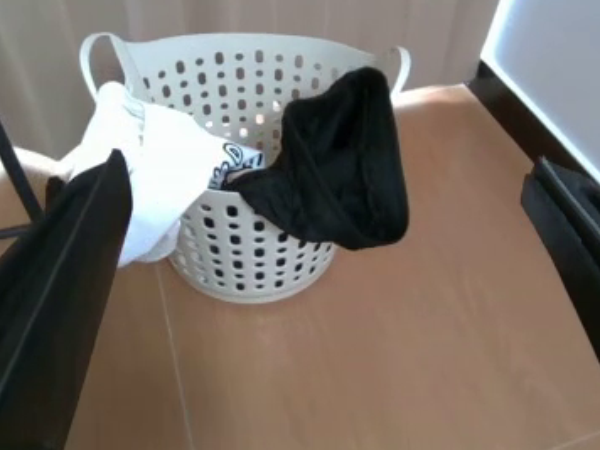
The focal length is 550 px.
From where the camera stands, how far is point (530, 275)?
1.02 meters

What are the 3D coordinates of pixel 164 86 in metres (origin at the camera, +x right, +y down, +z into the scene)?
(-0.228, -0.232, 0.911)

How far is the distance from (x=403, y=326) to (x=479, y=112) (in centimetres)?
65.1

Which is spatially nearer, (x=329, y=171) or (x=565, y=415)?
(x=329, y=171)

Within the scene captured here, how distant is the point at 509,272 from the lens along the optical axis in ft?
3.36

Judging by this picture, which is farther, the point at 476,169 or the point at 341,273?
the point at 476,169

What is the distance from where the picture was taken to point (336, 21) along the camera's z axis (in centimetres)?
111.2

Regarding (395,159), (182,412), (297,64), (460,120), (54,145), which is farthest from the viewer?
(460,120)

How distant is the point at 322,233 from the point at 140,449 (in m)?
0.43

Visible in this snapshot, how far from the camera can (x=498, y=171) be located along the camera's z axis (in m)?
1.20

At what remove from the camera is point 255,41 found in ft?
3.03

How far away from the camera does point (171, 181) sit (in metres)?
0.67

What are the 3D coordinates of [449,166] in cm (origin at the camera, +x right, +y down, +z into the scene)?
(32.4, -12.9, 119.6)

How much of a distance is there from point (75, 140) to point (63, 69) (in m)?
0.16

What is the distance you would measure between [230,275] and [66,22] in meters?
0.56

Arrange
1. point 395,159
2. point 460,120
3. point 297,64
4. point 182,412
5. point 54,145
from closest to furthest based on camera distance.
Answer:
point 395,159
point 182,412
point 297,64
point 54,145
point 460,120

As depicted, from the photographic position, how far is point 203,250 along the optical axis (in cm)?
80.4

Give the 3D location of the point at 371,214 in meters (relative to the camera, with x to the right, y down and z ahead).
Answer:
(0.085, -0.012, 0.660)

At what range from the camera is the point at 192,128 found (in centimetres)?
70.7

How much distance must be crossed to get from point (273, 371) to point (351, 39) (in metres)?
0.70

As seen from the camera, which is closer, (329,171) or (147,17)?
(329,171)

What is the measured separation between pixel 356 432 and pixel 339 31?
0.77 m

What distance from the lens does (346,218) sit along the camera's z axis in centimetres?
61.9
